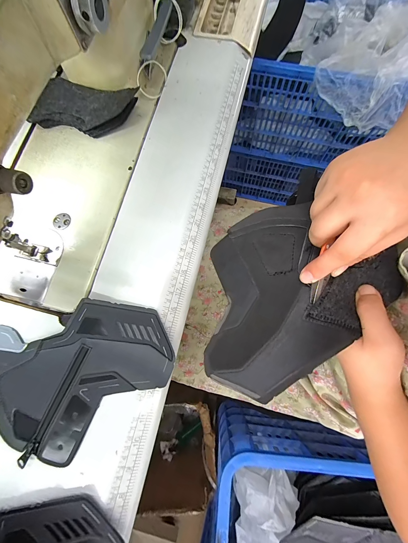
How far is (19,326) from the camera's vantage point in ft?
0.973

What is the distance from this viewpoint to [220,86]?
0.374m

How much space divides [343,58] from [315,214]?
60.0 cm

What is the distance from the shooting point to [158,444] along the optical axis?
0.810 meters

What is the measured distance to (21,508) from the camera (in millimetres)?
247

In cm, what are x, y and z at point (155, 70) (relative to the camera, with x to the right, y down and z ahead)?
(-7.8, -32.3, 38.1)

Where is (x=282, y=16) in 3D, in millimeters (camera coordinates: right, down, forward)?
(236, -765, 712)

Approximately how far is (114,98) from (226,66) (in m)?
0.191

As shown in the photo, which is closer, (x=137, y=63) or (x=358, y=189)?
(x=358, y=189)

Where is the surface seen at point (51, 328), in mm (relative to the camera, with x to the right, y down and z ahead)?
(-189, 71, 293)

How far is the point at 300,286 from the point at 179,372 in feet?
1.076

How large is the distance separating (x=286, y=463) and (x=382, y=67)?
791 millimetres

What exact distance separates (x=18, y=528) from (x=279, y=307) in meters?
0.349

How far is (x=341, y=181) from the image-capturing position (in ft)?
0.580

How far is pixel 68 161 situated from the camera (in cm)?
35.0

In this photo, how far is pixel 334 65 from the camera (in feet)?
1.772

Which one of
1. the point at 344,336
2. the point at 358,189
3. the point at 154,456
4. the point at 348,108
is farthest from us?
the point at 154,456

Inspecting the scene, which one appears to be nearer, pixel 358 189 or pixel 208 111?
pixel 358 189

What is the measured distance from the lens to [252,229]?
0.895 feet

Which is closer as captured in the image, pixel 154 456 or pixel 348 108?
pixel 348 108

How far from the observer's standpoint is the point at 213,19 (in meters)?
0.421

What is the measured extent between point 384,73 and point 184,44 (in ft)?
1.420

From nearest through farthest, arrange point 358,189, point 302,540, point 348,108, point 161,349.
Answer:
1. point 358,189
2. point 161,349
3. point 302,540
4. point 348,108
